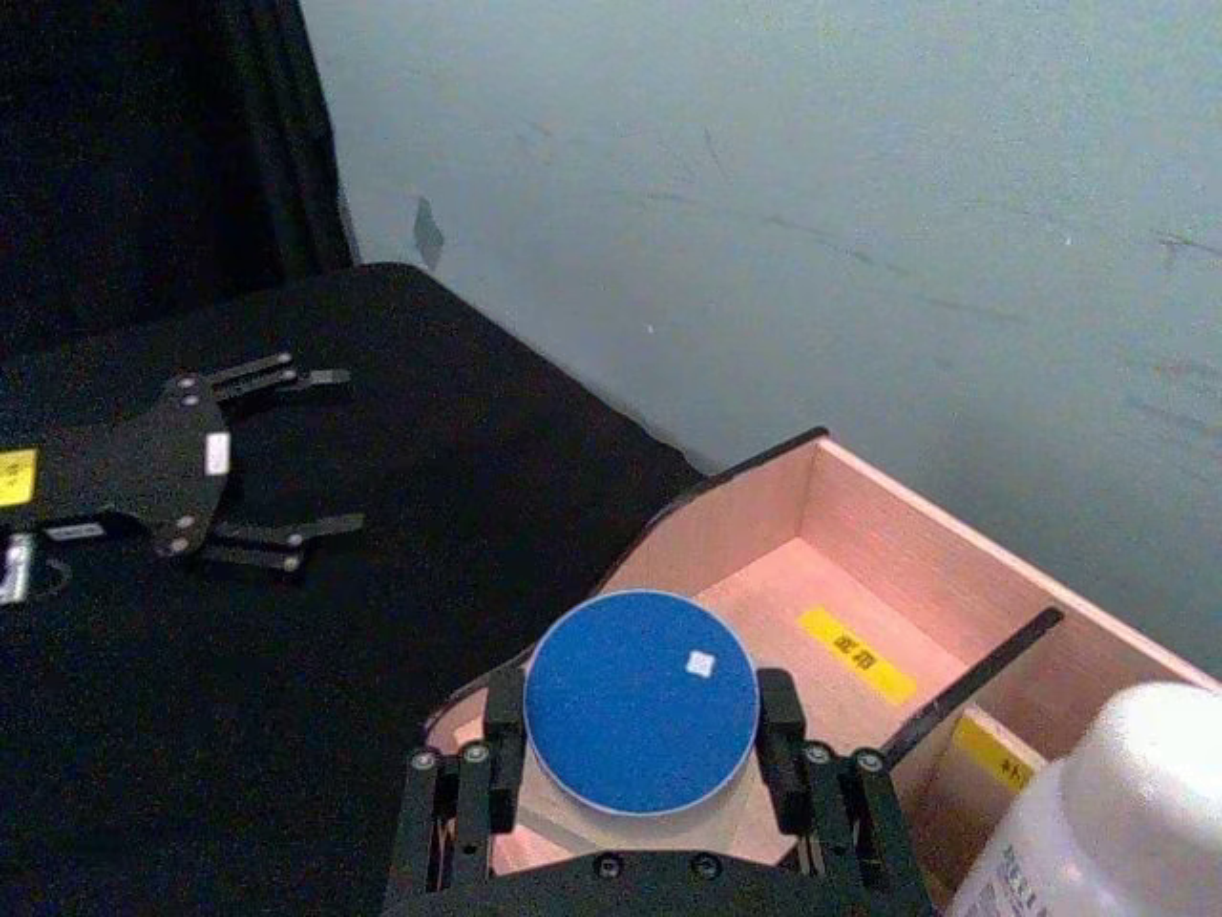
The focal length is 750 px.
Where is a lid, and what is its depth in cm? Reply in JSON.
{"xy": [642, 702], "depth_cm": 14.9}
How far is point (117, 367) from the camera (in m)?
0.636
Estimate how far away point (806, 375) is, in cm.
41.1
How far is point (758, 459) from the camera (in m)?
0.294
